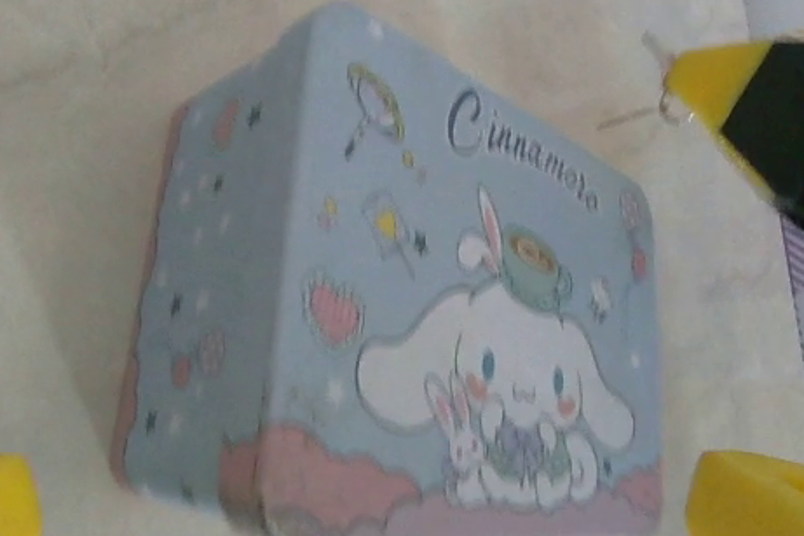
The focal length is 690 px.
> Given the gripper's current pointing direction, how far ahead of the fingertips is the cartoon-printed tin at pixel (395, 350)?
around 0.067 meters
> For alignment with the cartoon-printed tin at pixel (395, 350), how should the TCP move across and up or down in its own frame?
right 0.009 meters and down 0.025 meters
